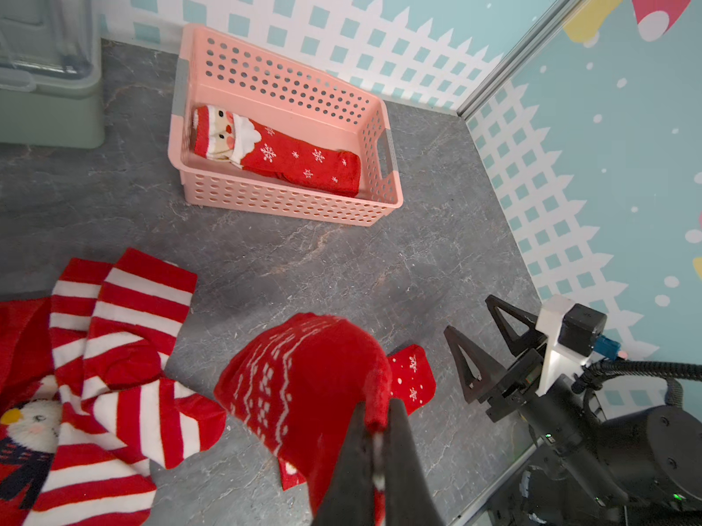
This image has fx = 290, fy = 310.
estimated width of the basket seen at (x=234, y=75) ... 30.3cm
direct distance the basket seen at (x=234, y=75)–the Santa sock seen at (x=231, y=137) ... 9.9cm
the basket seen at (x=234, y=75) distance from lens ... 43.0cm
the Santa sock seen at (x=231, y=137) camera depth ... 40.4cm
